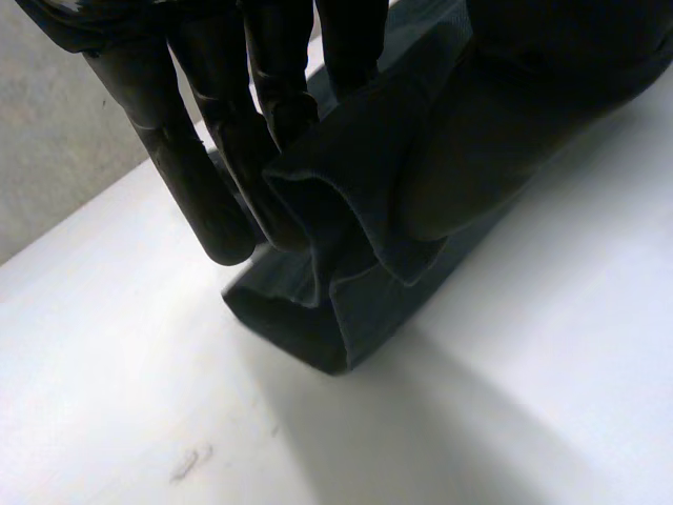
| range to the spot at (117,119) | 0.632 m. |
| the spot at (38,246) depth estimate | 0.607 m. |
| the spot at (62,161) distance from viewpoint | 0.617 m. |
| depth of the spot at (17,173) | 0.595 m. |
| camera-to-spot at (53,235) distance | 0.615 m. |
